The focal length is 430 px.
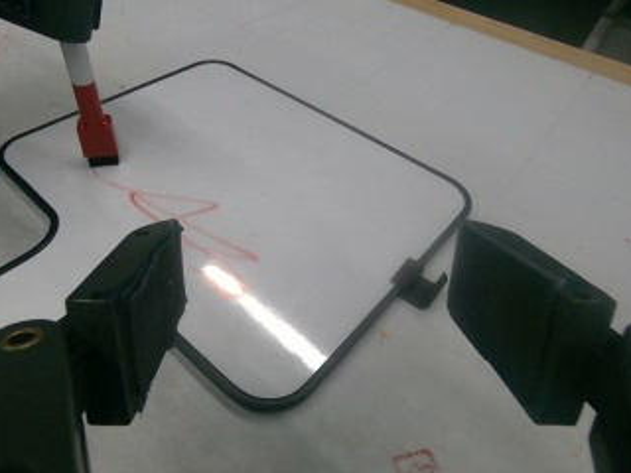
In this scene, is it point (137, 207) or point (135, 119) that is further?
point (135, 119)

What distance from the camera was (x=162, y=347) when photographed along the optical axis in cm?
8.6

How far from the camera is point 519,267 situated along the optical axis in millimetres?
81

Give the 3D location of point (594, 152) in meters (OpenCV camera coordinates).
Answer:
(0.172, -0.052, 0.277)

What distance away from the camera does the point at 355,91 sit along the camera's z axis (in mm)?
295

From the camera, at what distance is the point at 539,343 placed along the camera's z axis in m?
0.08

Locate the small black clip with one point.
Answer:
(415, 278)

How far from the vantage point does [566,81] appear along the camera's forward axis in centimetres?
33.8

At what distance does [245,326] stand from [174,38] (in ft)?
0.84

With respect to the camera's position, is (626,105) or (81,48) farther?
(626,105)

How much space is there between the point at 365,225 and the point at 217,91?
0.456ft

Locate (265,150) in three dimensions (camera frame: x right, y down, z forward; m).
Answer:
(-0.028, -0.047, 0.234)

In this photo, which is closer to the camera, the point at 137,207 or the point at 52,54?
the point at 137,207

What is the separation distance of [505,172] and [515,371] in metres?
0.19

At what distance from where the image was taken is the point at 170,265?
89 mm

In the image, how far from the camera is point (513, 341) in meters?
0.08

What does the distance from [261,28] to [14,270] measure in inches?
10.63

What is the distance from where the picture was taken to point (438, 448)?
14.5cm
